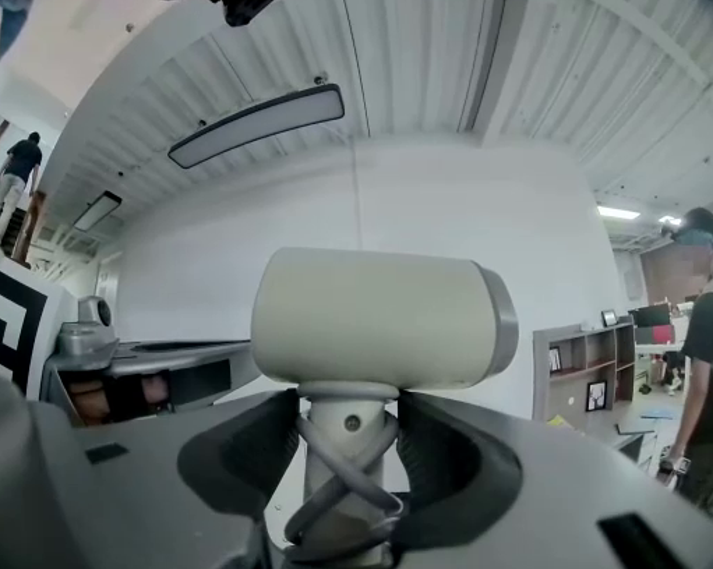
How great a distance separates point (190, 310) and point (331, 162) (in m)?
1.565

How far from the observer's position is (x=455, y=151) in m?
1.322

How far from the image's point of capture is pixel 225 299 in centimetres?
134.3

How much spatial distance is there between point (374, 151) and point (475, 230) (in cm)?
92.0

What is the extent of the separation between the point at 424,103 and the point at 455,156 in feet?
1.419

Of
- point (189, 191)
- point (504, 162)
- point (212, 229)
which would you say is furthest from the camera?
point (189, 191)

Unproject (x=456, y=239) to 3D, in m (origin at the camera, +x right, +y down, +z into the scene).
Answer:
(0.601, -0.273, 1.182)

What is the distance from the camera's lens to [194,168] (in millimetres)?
1499

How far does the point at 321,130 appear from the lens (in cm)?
138.3

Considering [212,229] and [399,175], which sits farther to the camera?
[212,229]

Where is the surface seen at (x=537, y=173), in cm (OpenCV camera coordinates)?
(135.7, -83.4, 118.7)

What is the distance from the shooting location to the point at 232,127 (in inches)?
35.34

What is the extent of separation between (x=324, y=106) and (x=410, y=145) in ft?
2.545

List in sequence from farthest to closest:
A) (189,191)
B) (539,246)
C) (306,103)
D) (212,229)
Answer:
(189,191), (212,229), (539,246), (306,103)

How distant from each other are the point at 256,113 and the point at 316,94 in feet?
1.071

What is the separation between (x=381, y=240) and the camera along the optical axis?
1253mm

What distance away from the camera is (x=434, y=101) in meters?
1.129

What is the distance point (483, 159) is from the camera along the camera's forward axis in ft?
4.180

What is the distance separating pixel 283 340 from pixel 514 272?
4.571 feet

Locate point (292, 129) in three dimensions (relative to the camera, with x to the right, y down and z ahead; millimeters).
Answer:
(-353, -859, 986)

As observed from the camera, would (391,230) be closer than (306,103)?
No

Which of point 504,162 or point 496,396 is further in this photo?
point 504,162

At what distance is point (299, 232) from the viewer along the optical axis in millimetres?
1356
